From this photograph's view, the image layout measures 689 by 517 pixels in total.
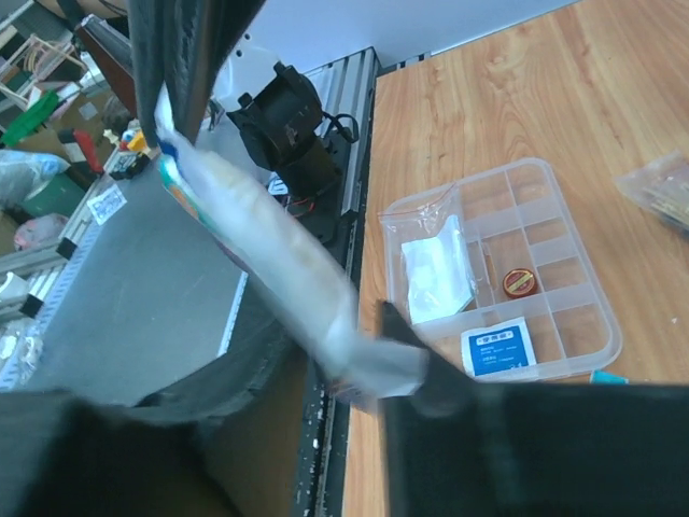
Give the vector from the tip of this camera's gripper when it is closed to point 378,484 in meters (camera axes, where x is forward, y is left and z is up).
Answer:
(0.174, -0.025, -0.141)

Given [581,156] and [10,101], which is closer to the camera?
[581,156]

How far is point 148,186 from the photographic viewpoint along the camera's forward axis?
2.621 feet

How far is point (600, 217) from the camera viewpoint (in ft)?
1.215

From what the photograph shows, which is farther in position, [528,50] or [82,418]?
[528,50]

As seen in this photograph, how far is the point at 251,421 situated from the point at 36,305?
2.540ft

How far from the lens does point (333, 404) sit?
0.383m

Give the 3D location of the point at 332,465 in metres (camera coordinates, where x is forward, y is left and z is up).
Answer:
(0.350, 0.009, -0.157)

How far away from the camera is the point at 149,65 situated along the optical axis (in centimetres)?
10.1

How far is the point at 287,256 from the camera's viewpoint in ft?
0.285

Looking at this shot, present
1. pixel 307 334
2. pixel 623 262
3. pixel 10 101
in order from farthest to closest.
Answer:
pixel 10 101 > pixel 623 262 > pixel 307 334

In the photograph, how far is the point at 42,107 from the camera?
114.90 inches

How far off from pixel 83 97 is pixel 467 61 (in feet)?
9.428

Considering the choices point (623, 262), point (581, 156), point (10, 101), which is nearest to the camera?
point (623, 262)

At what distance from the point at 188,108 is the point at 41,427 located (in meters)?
0.087

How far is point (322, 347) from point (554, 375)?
27.7cm

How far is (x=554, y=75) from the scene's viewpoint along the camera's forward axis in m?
0.500

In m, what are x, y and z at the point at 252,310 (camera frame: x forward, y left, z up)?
(0.485, 0.095, -0.054)

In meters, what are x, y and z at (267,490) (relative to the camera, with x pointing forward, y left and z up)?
(0.087, 0.014, -0.044)

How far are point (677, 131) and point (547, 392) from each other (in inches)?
18.11

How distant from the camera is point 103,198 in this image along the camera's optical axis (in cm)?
85.1

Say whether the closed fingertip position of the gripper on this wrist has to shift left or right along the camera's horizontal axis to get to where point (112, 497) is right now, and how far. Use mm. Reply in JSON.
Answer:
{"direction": "left", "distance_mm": 19}

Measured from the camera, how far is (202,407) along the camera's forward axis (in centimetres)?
6.8

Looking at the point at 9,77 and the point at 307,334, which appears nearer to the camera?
the point at 307,334

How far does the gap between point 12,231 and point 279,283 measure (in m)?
3.353

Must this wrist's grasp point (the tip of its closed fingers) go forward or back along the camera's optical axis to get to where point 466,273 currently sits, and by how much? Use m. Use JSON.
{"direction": "forward", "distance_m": 0.214}

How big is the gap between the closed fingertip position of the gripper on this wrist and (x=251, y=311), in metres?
0.351
